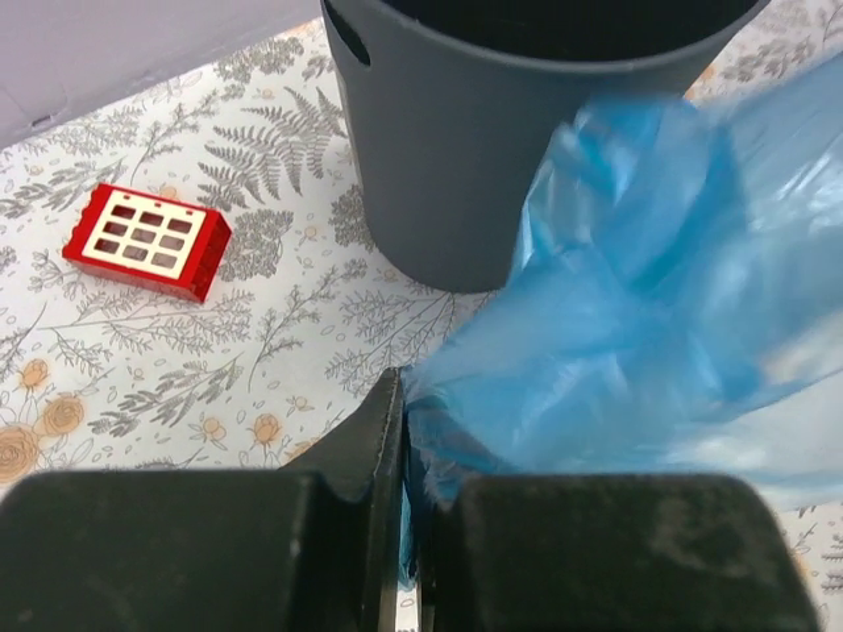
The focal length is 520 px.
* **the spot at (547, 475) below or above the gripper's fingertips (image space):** below
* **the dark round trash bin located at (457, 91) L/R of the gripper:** right
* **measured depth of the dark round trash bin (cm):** 18
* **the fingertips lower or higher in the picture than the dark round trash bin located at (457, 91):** lower
